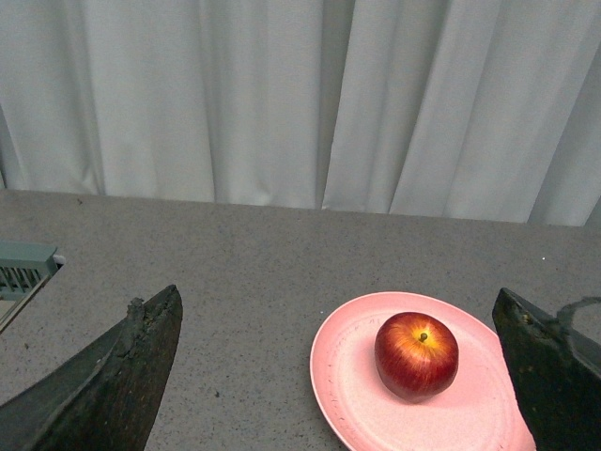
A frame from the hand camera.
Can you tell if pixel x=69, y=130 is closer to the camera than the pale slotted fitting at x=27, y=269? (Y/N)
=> N.
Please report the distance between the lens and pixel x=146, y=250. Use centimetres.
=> Approximately 56.7 centimetres.
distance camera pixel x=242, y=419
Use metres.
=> Its depth is about 0.355 metres.
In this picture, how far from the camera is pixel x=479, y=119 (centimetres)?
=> I'd estimate 60.6 centimetres.
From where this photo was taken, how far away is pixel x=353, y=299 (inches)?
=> Maybe 19.9 inches.
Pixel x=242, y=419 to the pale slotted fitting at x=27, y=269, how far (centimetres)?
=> It comes to 41.6 centimetres.
